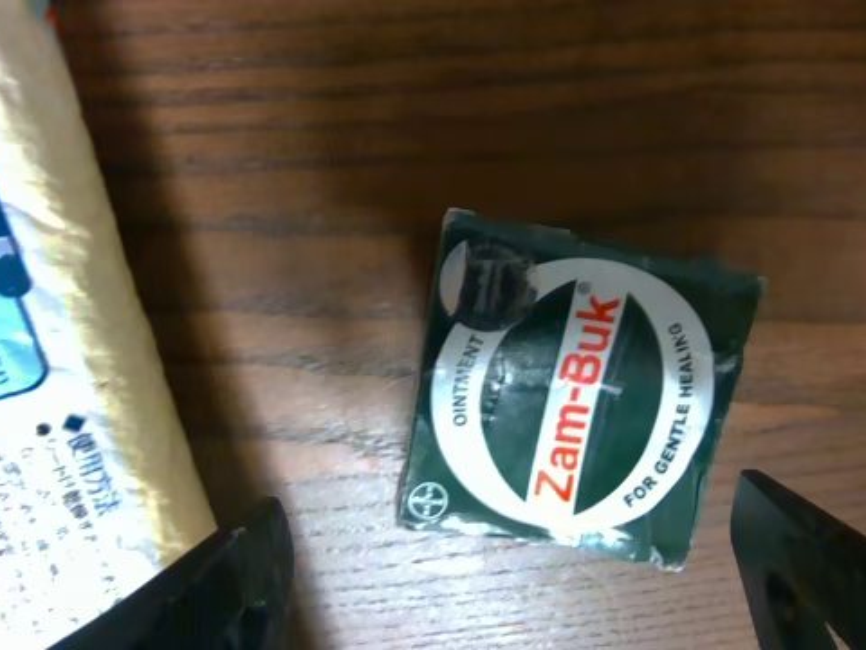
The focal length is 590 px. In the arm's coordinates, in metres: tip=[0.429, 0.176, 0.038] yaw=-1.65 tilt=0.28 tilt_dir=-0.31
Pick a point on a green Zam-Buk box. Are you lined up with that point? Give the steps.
Green Zam-Buk box: pixel (589, 334)
Going straight down, the gripper lands at: (485, 482)
Gap right in the image ~ 0.019 m
Gap up in the image ~ 0.030 m
Image right, in the arm's axes = (cos(yaw), sin(yaw)) = (cos(-1.65), sin(-1.65)) = (-0.079, -0.997)
Image up, in the arm's axes = (-sin(yaw), cos(yaw)) = (0.997, -0.079)
Move = gap right * image right + gap up * image up = 0.019 * (-0.079, -0.997) + 0.030 * (0.997, -0.079) = (0.028, -0.021) m
New position = tip + move = (0.429, 0.176) + (0.028, -0.021) = (0.457, 0.155) m
Distance to move = sqrt(0.028**2 + (-0.021)**2) = 0.035 m
Lined up (within 0.02 m)? 0.035 >= 0.02, so no
